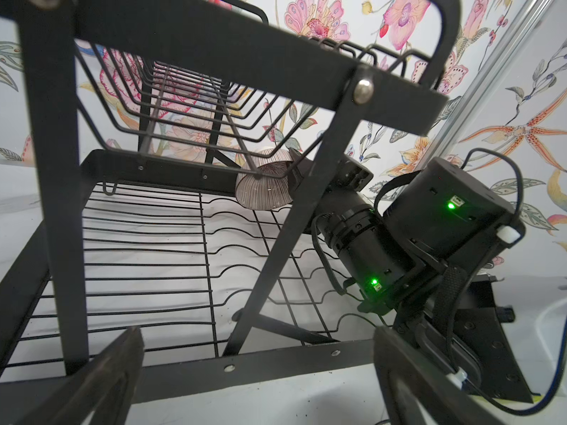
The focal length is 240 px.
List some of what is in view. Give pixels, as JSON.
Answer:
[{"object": "dish rack", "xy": [253, 372]}, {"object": "pink ribbed bowl", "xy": [264, 188]}]

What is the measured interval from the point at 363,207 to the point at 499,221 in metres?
0.100

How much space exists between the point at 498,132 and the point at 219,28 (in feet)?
2.643

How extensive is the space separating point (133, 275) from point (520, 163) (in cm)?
82.0

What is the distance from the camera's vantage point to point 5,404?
13.1 centimetres

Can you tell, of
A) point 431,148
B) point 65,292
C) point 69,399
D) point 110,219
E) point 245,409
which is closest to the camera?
point 69,399

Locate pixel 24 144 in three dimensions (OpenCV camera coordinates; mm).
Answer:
(-424, -104, 344)

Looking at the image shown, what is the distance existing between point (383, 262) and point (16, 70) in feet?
1.724

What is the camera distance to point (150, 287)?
0.823 ft

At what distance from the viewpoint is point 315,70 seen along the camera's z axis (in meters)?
0.093

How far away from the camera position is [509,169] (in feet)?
2.068

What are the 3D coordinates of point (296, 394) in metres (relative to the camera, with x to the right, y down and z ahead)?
(0.011, 0.163, 0.235)

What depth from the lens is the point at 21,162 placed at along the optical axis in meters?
0.352

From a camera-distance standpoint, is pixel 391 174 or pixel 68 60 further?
pixel 391 174

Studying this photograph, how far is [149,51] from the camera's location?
0.071 m

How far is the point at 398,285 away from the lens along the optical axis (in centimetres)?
20.5

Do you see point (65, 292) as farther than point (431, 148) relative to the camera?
No

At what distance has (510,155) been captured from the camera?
0.630 metres
